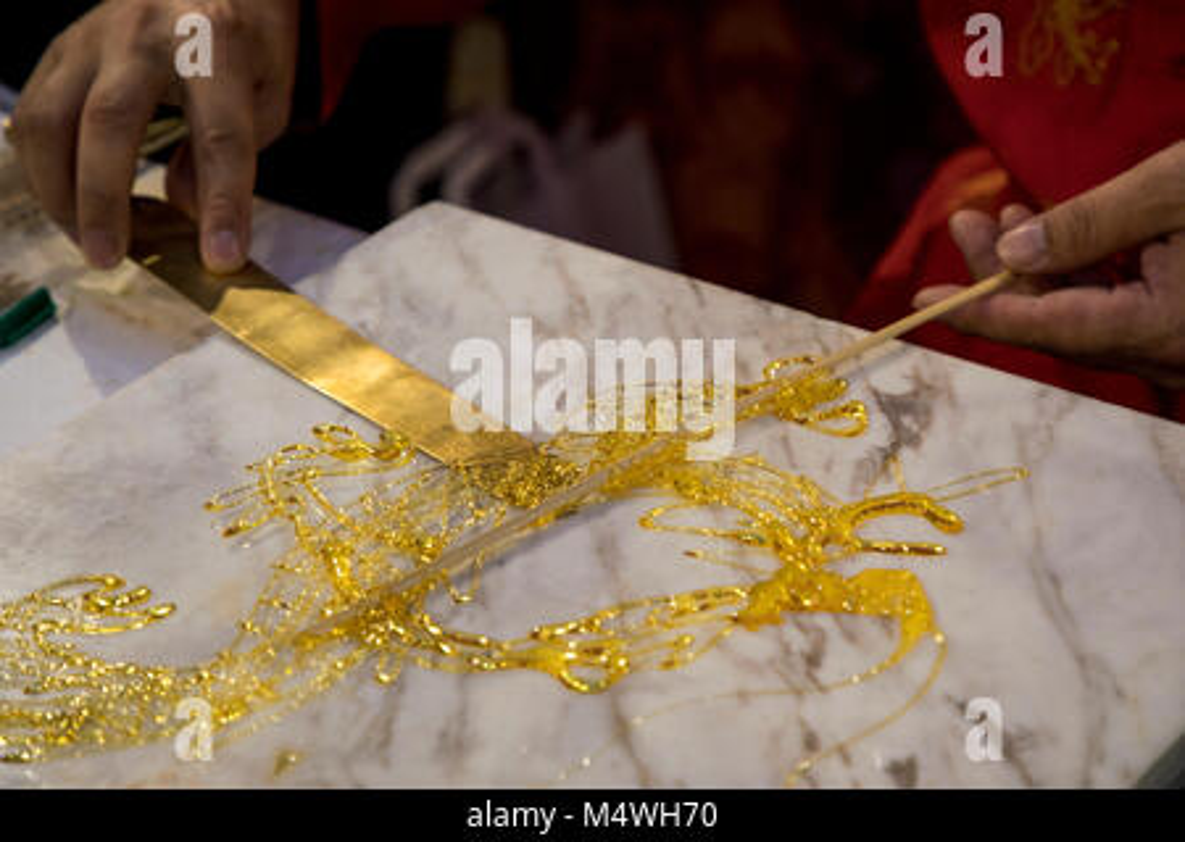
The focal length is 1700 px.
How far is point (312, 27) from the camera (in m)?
0.740
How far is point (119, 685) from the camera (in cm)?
51.5
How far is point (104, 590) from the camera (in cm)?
53.7
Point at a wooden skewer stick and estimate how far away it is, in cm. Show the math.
Pixel: (646, 451)
Edges: (314, 630), (1009, 272)
Apparent size = √((1009 − 314)² + (630 − 272)²) = 782 px
True size ≈ 25.0 cm
Distance from the camera = focal length × true size ÷ apparent size = 1700 × 25.0 ÷ 782 = 54.3 cm
